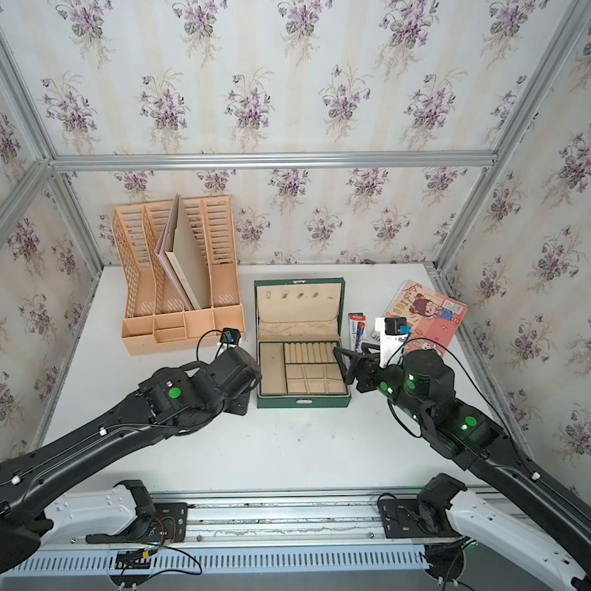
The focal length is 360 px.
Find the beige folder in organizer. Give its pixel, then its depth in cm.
(183, 256), 101.1 cm
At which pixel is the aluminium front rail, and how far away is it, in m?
(243, 519), 0.762 m
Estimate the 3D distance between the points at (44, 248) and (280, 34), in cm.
78.8
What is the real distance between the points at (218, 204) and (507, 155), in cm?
79.0
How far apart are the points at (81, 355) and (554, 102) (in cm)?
133.7
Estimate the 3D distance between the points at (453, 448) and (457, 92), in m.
0.82
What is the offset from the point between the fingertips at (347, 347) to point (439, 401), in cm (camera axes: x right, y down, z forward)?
8.4, 5.3, -20.7
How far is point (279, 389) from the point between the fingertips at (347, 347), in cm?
23.7
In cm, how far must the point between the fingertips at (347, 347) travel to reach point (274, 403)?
25.5
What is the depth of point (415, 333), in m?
1.06
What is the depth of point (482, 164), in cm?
97.6
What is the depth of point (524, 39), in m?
0.78
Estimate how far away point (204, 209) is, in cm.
104.1
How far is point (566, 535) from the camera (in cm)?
44.3
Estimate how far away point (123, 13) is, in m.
0.74
